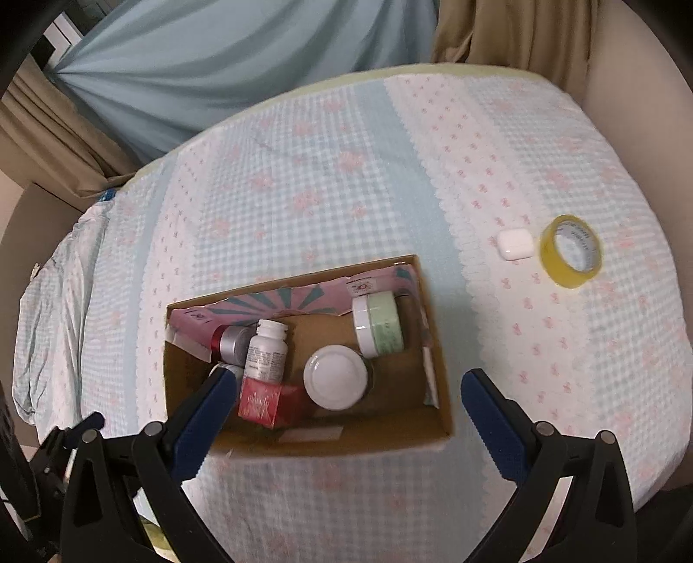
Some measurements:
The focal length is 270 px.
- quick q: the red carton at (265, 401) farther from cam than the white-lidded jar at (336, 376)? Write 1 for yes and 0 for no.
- 0
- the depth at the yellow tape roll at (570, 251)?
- about 27.4 cm
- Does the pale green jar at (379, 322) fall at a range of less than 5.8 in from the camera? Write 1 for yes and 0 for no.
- 0
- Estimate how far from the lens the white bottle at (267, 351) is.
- about 30.6 cm
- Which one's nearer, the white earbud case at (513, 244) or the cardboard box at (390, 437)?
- the cardboard box
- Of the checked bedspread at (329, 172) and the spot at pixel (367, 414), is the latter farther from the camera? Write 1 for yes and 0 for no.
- 0
